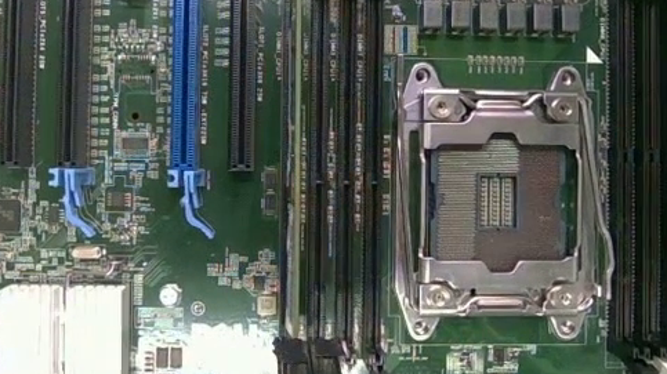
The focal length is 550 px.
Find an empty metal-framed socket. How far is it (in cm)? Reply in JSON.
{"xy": [503, 195], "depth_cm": 20.4}
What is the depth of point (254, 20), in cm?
20.3
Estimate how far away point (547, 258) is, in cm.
20.4
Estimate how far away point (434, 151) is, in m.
0.202
